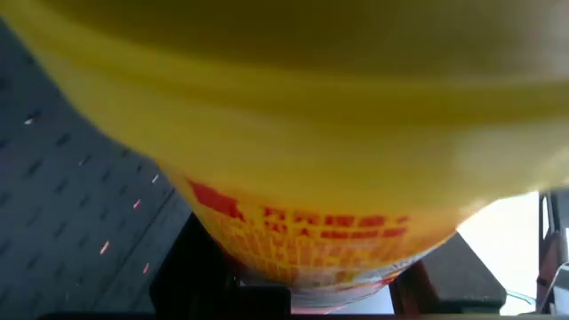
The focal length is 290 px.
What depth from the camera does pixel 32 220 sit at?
0.661ft

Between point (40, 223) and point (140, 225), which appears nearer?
point (40, 223)

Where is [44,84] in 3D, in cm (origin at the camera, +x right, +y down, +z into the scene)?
(-15.0, -4.9, 18.5)

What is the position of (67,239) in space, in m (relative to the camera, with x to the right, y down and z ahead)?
(-0.169, 0.061, 0.229)

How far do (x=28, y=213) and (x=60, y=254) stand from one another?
0.154 feet

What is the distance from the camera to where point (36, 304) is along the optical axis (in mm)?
220

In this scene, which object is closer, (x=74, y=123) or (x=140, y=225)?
(x=74, y=123)

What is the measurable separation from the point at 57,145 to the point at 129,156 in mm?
63

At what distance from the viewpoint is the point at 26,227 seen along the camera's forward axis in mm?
199

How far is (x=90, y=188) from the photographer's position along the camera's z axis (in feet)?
0.775

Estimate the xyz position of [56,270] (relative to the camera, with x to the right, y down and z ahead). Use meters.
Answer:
(-0.176, 0.085, 0.228)

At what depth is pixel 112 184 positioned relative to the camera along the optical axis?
0.835ft

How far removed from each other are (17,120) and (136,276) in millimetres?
201

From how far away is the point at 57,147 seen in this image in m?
0.203

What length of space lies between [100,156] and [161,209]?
0.104 m

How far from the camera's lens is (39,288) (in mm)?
219

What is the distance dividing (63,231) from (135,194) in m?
0.068

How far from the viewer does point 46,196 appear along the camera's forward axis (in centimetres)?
20.6

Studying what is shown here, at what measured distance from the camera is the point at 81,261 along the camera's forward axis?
0.809ft
